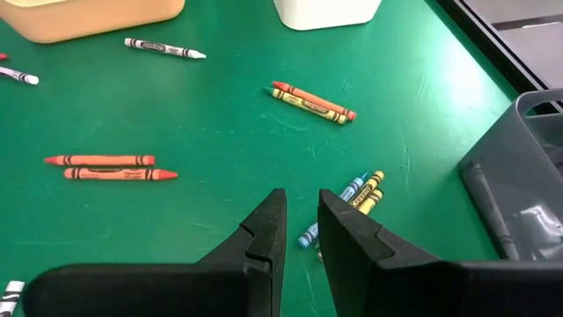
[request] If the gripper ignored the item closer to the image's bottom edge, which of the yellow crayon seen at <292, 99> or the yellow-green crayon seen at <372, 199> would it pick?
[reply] The yellow crayon.
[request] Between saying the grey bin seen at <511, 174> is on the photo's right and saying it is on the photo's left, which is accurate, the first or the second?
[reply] The first.
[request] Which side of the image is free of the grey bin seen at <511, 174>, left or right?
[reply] Left.
